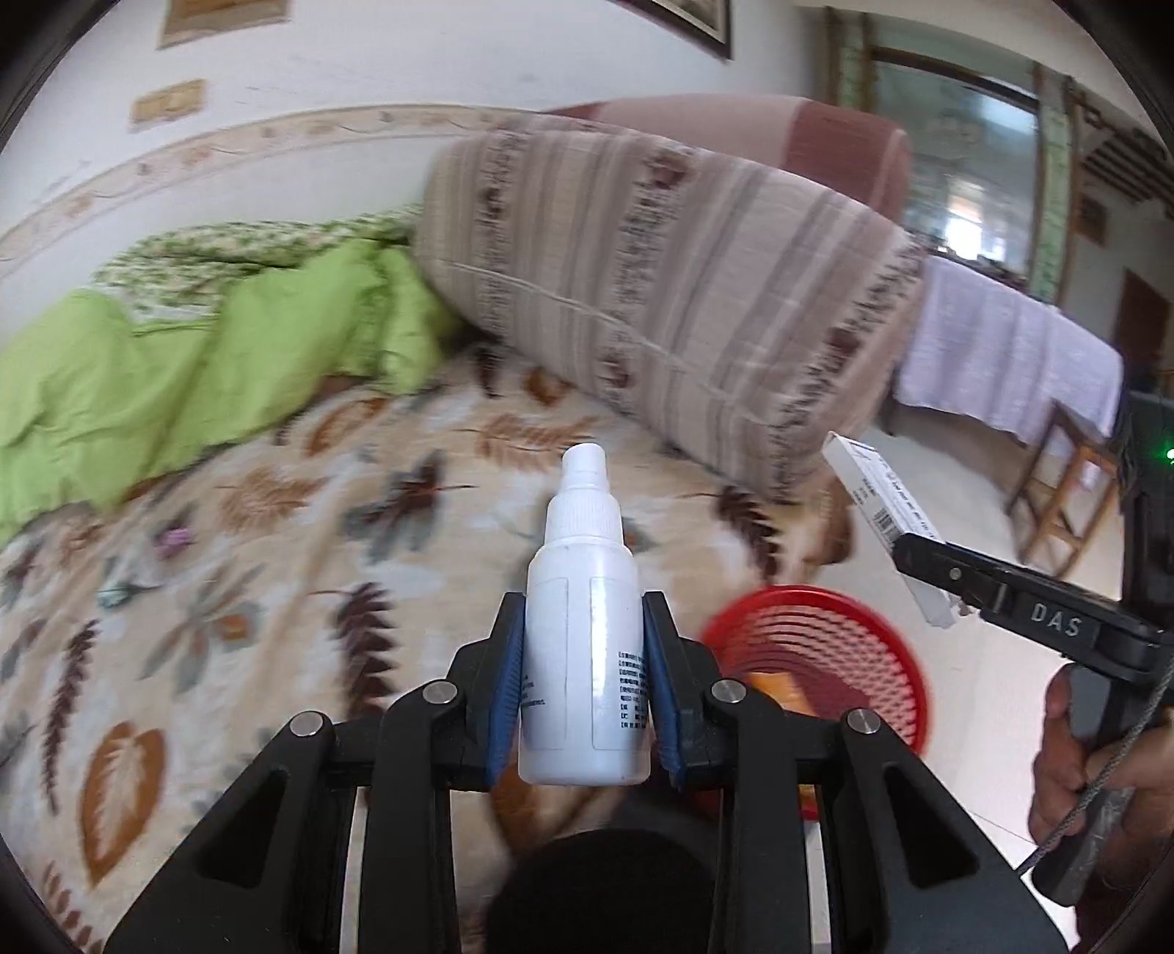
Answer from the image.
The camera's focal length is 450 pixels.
(1) Compared with 5 cm, is the white spray bottle wider?
Solution: no
(2) in the image, relative to the red basket at (822,661), is the white spray bottle left or right?
Solution: left
(3) would the white spray bottle travel farther from the camera or closer to it on its way to the red basket at (822,661)?
Solution: farther
